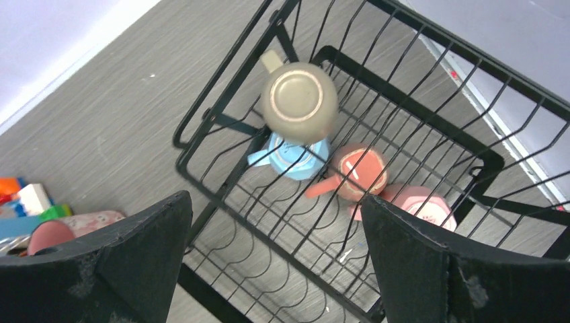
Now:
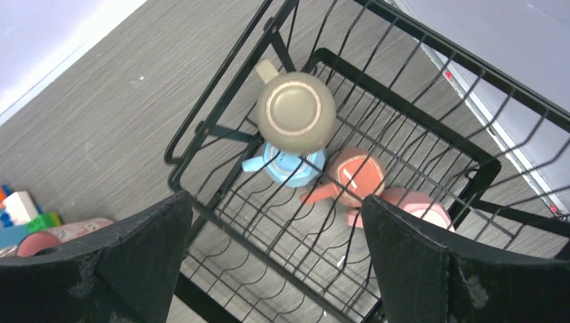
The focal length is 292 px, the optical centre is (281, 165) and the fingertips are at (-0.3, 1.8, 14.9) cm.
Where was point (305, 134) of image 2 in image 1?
[307, 121]
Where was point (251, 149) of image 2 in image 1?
[256, 143]
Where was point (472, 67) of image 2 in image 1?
[469, 57]
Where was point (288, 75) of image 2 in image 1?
[291, 64]
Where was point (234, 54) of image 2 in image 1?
[240, 42]
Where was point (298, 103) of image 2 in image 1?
[301, 90]
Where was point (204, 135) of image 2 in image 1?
[211, 122]
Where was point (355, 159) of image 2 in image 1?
[358, 152]
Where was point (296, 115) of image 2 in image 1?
[299, 102]
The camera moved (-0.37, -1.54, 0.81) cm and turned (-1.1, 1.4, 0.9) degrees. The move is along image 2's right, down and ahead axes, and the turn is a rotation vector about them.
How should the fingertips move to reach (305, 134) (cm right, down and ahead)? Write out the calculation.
Match in image 1: (307, 121)
Lens distortion: small
Corrected for the turn = (307, 121) rotated by (1.1, -1.4, -0.9) degrees = (299, 115)
Disparity in y = 115 - 134 = -19 px
Pixels from centre = 115 - 165 = -50 px
Depth = (focal length × move down - pixels from centre × move ahead) / disparity = (292 × (-1.54) - (-50) × 0.81) / (-19) = (-449.68 - (-40.5)) / (-19) = -409.18 / (-19) = 21.5 cm
Right of the camera = (x - centre x) × depth / focal length = (305 - 281) × 21.5 / 292 = 1.8 cm
Down from the camera = (y - centre y) × depth / focal length = (134 - 165) × 21.5 / 292 = -2.3 cm
From the fingertips = (right, down, depth) - fingertips = (1.8, -2.3, 21.5) - (-0.3, 1.8, 14.9) = (2.1, -4.1, 6.6) cm
If I closed now, would that point be between the fingertips? no
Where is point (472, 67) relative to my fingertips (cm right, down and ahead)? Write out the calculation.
Match in image 1: (469, 57)
Lens distortion: small
Corrected for the turn = (469, 57) rotated by (1.1, -1.4, -0.9) degrees = (459, 49)
Disparity in y = 49 - 67 = -18 px
Pixels from centre = 49 - 165 = -116 px
Depth = (focal length × move down - pixels from centre × move ahead) / disparity = (292 × (-1.54) - (-116) × 0.81) / (-18) = (-449.68 - (-93.96)) / (-18) = -355.72 / (-18) = 19.8 cm
Right of the camera ≈ 13.1 cm
Down from the camera ≈ -6.7 cm
From the fingertips = (right, down, depth) - fingertips = (13.1, -6.7, 19.8) - (-0.3, 1.8, 14.9) = (13.4, -8.5, 4.9) cm
If I closed now, would that point be between the fingertips? no
